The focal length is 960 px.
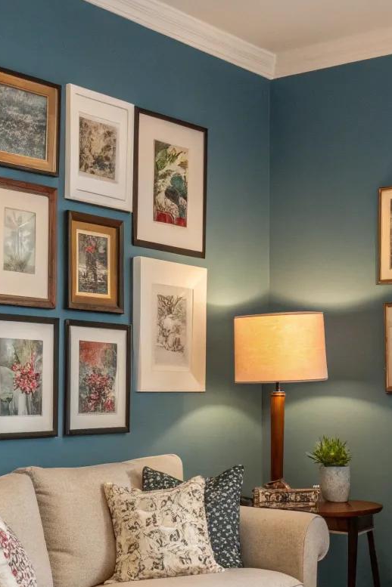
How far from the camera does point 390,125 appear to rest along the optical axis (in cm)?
505

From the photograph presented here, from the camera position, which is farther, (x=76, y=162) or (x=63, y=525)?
(x=76, y=162)

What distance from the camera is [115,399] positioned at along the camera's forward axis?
431cm

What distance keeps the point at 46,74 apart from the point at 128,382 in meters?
1.39

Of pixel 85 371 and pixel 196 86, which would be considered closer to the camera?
pixel 85 371

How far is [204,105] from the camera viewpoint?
5002 millimetres

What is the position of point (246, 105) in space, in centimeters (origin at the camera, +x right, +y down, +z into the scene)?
(26, -100, 532)

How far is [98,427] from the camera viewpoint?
13.8ft

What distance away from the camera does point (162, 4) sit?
4.63 meters

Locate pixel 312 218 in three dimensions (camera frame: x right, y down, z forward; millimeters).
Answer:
(616, -393, 5271)

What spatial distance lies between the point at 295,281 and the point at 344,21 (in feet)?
4.33

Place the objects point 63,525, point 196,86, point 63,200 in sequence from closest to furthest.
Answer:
1. point 63,525
2. point 63,200
3. point 196,86

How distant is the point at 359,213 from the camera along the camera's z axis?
5099 mm

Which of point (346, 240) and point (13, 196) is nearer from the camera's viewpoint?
point (13, 196)

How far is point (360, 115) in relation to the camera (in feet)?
16.9

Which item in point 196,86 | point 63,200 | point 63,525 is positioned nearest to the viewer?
point 63,525

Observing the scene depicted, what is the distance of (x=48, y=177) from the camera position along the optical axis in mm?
4062

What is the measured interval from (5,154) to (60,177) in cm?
33

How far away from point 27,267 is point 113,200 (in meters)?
0.63

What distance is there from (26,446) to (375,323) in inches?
78.7

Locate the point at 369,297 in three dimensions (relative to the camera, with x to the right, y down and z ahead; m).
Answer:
(0.88, 0.03, 5.01)

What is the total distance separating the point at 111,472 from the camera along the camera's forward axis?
378cm

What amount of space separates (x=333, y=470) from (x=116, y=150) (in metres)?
1.83
